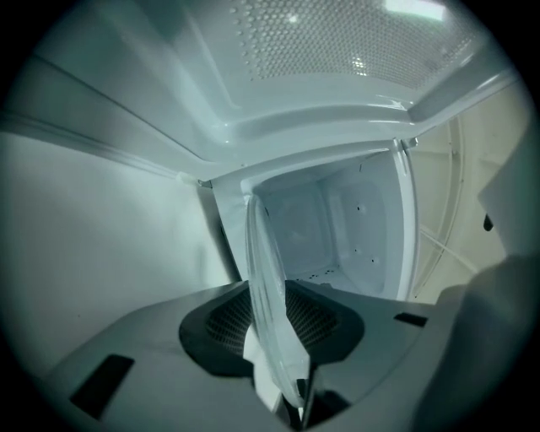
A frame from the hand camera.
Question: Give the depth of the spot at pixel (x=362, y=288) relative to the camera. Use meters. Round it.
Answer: Estimated at 0.24 meters.

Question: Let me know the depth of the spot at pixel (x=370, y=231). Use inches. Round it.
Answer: Estimated at 8 inches.

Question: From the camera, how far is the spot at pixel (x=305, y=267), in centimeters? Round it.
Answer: Somewhere near 37 centimeters.

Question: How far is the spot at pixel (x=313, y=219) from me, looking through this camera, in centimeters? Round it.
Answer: Maybe 36 centimeters.

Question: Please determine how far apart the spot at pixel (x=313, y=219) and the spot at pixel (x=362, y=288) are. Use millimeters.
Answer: Estimated: 218 millimeters.

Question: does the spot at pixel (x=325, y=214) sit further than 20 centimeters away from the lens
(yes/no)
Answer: Yes.

